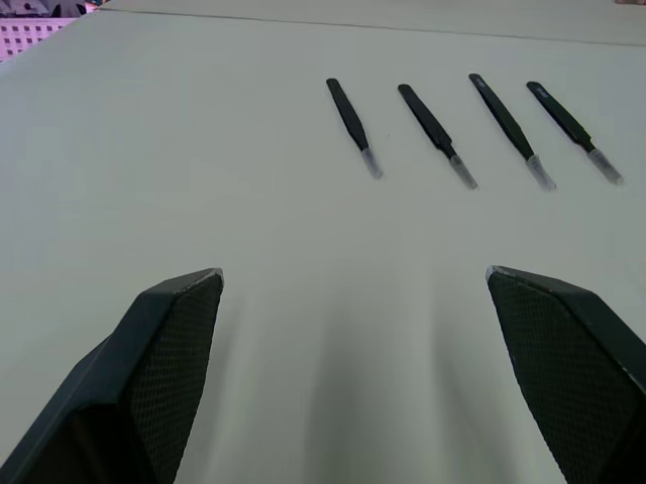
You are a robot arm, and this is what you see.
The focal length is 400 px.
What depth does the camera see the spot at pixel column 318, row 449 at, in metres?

0.11 m

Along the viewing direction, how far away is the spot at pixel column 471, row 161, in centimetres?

20 cm

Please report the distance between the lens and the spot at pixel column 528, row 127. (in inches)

9 in

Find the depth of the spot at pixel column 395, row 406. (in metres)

0.11 m

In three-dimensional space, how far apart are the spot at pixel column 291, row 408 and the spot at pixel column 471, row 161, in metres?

0.15 m

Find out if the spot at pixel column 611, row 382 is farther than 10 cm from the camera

no

